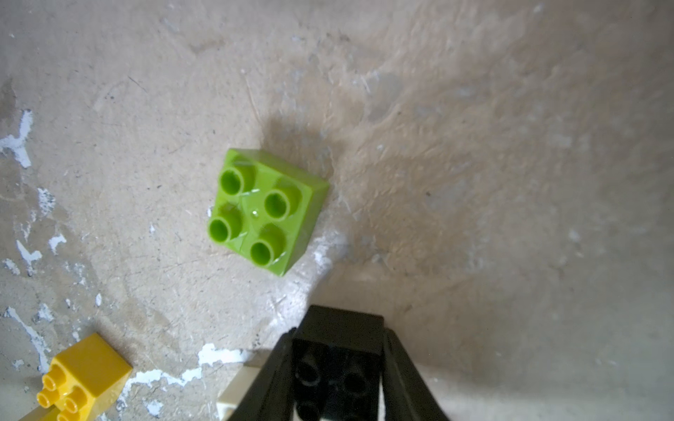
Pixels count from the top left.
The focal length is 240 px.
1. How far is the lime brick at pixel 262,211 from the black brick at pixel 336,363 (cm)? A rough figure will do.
Straight line: 6 centimeters.
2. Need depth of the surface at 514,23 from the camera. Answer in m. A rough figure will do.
About 0.07 meters.
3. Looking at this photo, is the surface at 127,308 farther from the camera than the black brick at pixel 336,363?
yep
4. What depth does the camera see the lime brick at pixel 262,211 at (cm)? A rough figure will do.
8 centimeters or so.
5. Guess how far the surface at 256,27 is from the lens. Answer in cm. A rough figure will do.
Its depth is about 9 centimeters.
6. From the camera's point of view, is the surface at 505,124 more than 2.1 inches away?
yep
